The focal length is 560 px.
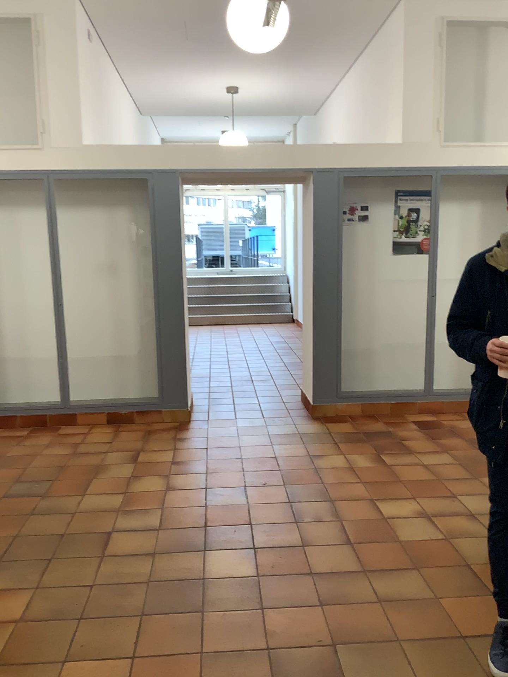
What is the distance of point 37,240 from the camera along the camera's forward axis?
189 inches

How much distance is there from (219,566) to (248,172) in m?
3.35

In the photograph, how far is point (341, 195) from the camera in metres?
4.93

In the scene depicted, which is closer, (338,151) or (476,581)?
(476,581)

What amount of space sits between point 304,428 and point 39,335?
8.04 feet

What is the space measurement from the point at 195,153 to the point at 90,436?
2.51 m

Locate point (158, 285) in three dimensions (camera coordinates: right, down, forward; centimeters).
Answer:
(-82, -39, 488)

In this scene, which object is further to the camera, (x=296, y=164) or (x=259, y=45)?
(x=296, y=164)

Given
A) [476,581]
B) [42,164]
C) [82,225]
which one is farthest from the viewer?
[82,225]

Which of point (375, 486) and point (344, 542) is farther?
point (375, 486)

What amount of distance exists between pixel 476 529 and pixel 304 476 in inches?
44.8

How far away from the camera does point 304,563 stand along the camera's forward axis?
270cm

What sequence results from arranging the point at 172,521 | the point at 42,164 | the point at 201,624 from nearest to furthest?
1. the point at 201,624
2. the point at 172,521
3. the point at 42,164

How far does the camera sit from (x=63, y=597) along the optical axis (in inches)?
96.6

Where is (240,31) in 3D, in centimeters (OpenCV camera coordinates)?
(-7, -175, 329)

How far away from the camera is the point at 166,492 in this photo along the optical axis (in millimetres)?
3531

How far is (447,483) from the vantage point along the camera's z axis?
140 inches

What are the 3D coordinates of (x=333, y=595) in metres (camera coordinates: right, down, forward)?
(0.35, 1.15, 2.45)

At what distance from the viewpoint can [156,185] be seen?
15.7 ft

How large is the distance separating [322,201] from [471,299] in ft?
9.48

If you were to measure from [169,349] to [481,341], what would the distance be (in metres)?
3.17

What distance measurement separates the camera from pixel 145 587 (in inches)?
99.3

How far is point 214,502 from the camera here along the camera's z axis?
11.1ft
